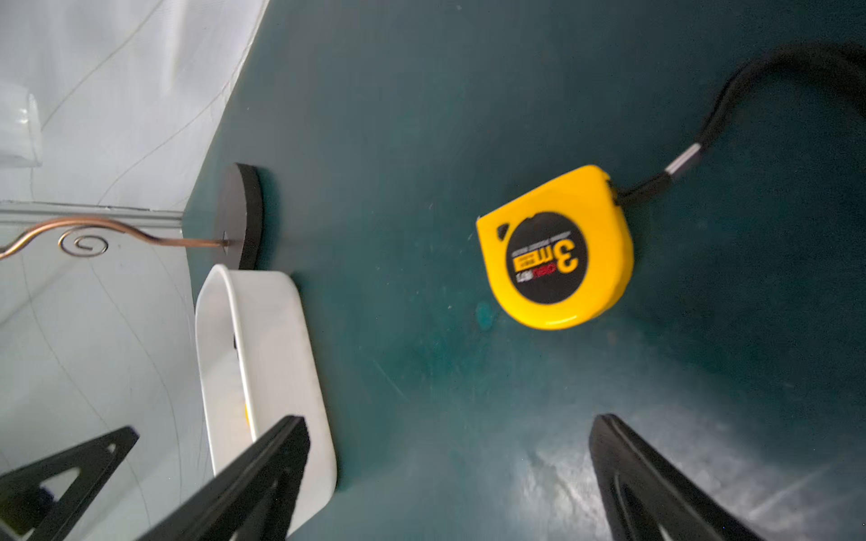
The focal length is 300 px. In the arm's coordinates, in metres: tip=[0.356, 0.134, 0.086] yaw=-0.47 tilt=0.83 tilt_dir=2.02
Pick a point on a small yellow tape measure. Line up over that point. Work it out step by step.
Small yellow tape measure: pixel (555, 239)
Going straight down, the gripper lands at: (541, 374)
Gap right in the picture ≈ 0.017 m
Gap up in the picture ≈ 0.060 m
Picture right, in the arm's axes = (cos(yaw), sin(yaw)) = (cos(-0.47), sin(-0.47)) = (0.892, -0.453)
Picture up, in the arm's axes = (-sin(yaw), cos(yaw)) = (0.453, 0.892)
Move = gap right × picture right + gap up × picture up = 0.017 × (0.892, -0.453) + 0.060 × (0.453, 0.892) = (0.042, 0.046) m
New position = tip + move = (0.356, 0.134) + (0.042, 0.046) = (0.398, 0.180) m
Length of the move = √(0.042² + 0.046²) = 0.062 m
Lined up before moving (within 0.02 m)? 0.062 ≥ 0.02, so no
